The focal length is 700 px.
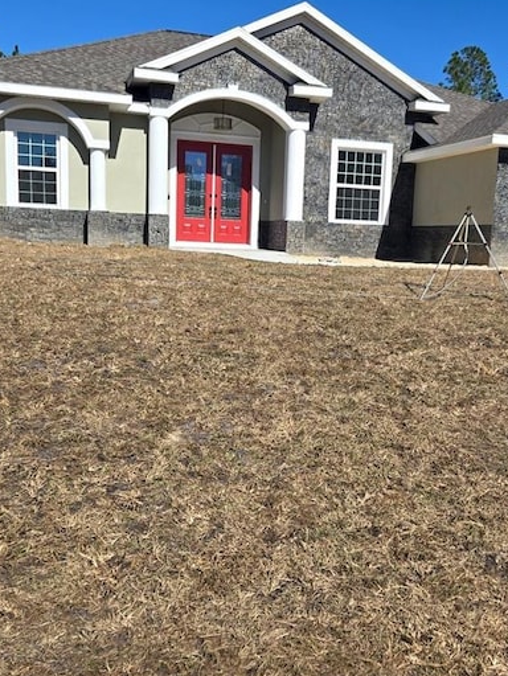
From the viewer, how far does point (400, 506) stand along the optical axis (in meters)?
4.01

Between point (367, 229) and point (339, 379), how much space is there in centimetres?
1181

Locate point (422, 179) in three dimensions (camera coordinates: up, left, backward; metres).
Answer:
(3.88, -4.13, -16.90)

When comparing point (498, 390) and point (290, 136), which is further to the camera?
point (290, 136)

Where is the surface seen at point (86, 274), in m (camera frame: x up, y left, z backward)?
(0.81, 2.13, -9.03)

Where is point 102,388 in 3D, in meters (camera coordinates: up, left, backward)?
(-0.38, 1.14, -5.34)

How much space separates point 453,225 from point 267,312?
31.0ft

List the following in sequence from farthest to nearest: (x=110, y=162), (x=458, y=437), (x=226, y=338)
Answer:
(x=110, y=162) → (x=226, y=338) → (x=458, y=437)

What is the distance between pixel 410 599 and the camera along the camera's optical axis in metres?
3.27

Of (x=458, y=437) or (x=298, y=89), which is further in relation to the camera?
(x=298, y=89)

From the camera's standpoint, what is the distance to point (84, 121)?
49.1ft

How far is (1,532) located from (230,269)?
7568 millimetres

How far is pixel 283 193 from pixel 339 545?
1350 cm

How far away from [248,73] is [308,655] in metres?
14.8

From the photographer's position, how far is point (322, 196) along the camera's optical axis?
16675mm

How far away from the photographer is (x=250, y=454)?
4.51 m

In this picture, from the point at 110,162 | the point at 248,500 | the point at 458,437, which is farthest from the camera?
the point at 110,162

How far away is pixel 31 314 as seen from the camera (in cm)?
688

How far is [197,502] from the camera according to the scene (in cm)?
398

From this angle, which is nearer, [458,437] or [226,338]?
[458,437]

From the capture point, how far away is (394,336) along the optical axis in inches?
276

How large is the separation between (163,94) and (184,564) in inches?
533

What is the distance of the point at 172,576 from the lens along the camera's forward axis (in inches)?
134
